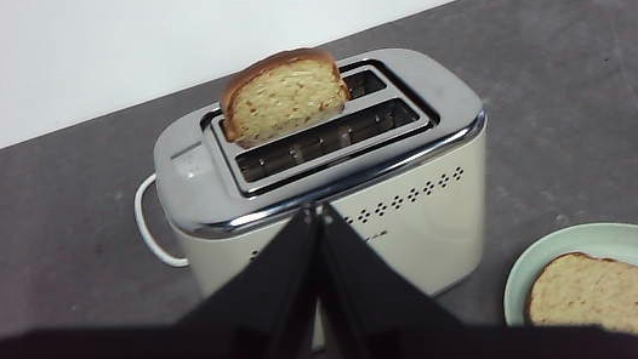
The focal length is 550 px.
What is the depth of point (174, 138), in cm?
44.7
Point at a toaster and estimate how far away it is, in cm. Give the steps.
Pixel: (405, 194)
Endpoints: (152, 173), (484, 171)
Size in the image = sqrt((484 - 152)**2 + (173 - 171)**2) = 332 px
Real size ~ 25.6 cm
Depth = focal length * real size / size in the image = 550 * 25.6 / 332 = 42.4 cm
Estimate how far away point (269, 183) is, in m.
0.383
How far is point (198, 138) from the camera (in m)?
0.440
